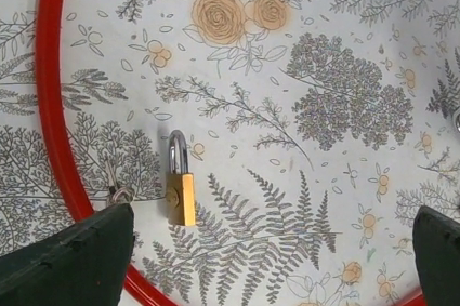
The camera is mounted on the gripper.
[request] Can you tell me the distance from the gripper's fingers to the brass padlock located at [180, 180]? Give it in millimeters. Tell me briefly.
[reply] 141 millimetres away.
